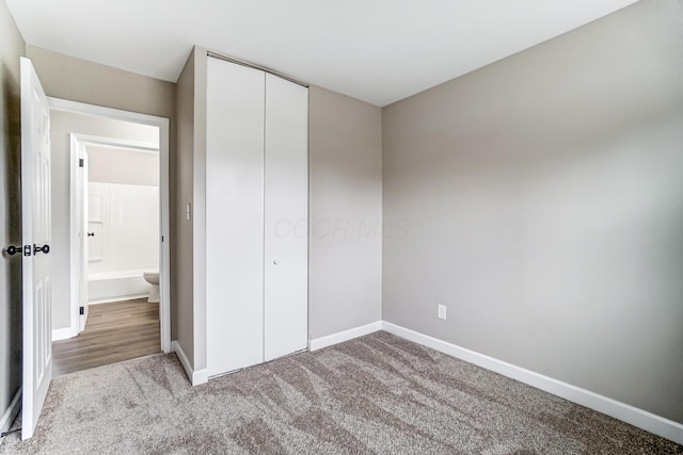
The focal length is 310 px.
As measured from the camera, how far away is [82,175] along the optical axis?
3.40 meters

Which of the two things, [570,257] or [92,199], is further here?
[92,199]

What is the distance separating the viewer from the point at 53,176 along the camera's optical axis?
3.03 metres

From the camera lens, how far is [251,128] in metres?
2.49

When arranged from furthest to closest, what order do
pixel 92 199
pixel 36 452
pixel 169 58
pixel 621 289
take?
pixel 92 199, pixel 169 58, pixel 621 289, pixel 36 452

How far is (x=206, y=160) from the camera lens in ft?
7.48

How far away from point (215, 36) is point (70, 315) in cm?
300

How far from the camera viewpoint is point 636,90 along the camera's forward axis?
180 centimetres

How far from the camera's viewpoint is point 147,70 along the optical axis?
8.51 ft

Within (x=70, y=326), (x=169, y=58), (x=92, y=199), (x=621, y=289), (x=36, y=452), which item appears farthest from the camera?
(x=92, y=199)

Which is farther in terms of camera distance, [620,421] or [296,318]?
[296,318]

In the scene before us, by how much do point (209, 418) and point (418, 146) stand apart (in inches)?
107

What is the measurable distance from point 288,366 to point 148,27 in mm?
2610

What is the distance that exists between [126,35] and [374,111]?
220cm

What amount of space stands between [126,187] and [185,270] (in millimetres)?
3598

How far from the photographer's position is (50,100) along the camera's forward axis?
2301 millimetres

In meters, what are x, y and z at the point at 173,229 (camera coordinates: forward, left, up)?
(2.81, 1.52, -0.02)

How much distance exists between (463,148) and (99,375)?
11.2 ft

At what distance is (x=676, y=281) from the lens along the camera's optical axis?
66.0 inches

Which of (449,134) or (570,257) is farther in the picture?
(449,134)

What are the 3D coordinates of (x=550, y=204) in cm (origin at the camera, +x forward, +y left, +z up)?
(214, -144, 16)

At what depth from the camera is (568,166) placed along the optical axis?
206cm

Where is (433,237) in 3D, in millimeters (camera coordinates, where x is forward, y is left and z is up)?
(2895, -857, -89)
